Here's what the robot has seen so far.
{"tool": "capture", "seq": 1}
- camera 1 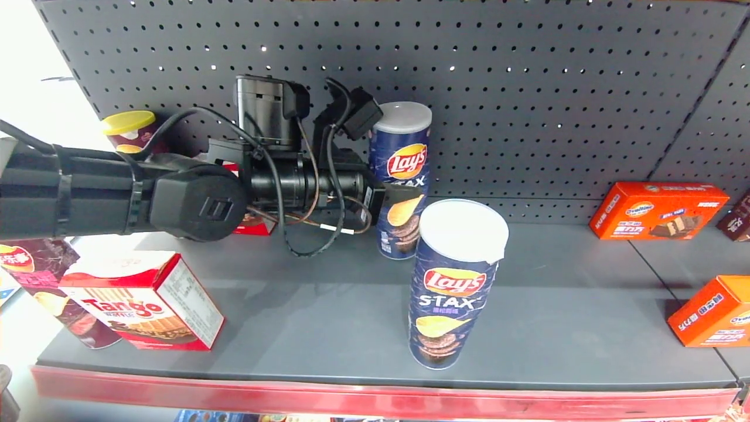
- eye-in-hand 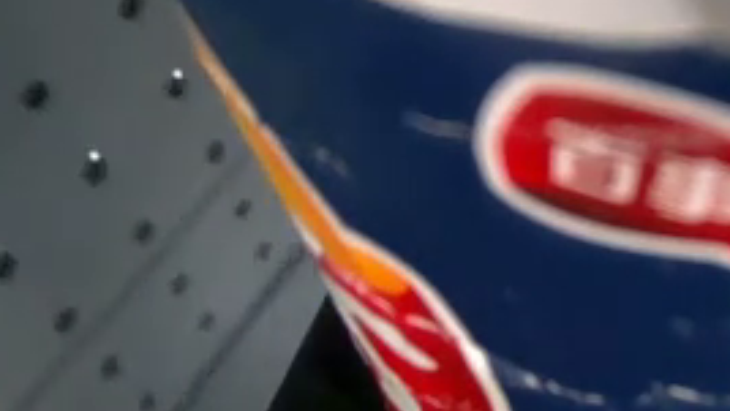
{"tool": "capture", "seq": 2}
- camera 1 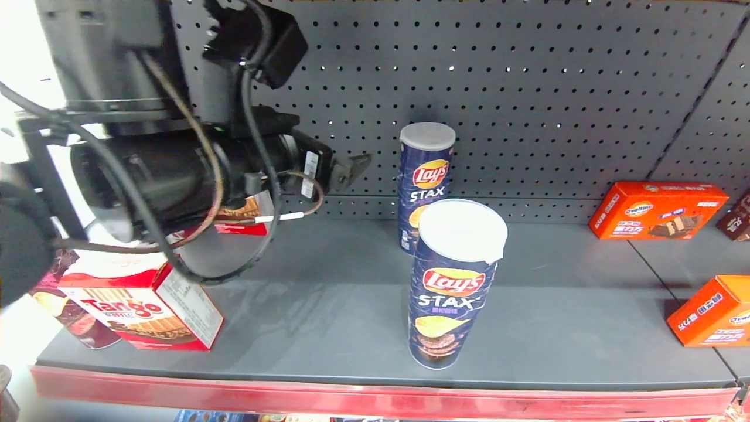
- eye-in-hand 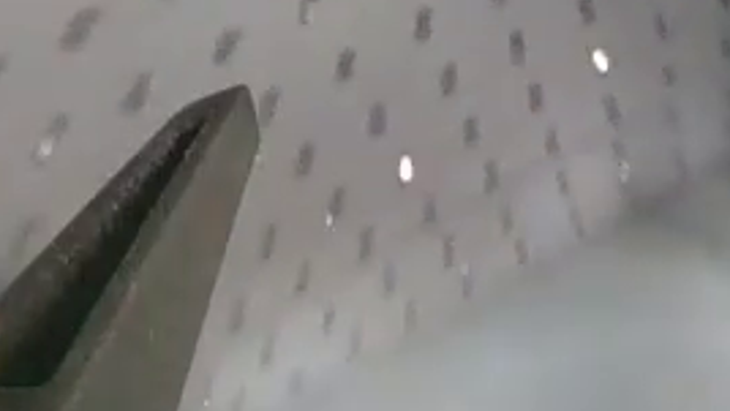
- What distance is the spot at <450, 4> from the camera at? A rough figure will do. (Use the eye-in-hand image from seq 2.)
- 257mm
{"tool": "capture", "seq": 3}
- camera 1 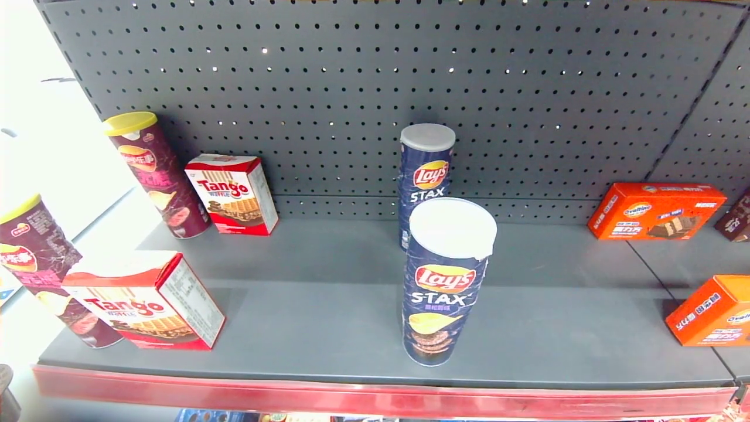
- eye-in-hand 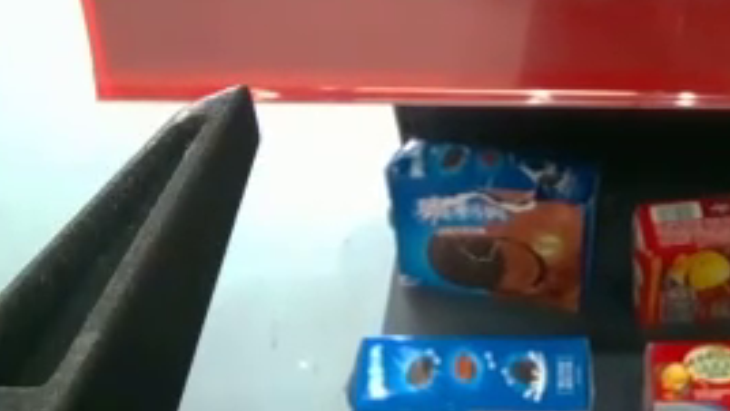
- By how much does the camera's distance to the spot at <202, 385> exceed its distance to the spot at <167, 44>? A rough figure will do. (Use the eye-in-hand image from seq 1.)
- 66mm
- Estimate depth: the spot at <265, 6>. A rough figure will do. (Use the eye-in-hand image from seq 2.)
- 240mm
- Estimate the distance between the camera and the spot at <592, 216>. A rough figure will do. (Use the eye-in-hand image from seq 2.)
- 346mm
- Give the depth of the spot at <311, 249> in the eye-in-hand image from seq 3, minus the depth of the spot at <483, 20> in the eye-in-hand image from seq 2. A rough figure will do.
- 1189mm
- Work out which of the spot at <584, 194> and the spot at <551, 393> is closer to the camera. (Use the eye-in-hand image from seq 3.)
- the spot at <551, 393>
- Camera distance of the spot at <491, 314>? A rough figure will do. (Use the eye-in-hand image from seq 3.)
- 633mm
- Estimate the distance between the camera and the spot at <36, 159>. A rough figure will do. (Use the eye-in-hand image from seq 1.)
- 181mm
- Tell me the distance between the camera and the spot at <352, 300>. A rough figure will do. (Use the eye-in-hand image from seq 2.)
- 331mm
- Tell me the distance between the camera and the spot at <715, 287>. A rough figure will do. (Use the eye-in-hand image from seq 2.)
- 325mm
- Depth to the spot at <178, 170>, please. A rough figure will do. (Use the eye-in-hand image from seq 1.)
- 217mm
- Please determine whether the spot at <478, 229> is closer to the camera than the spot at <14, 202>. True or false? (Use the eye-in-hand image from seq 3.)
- true
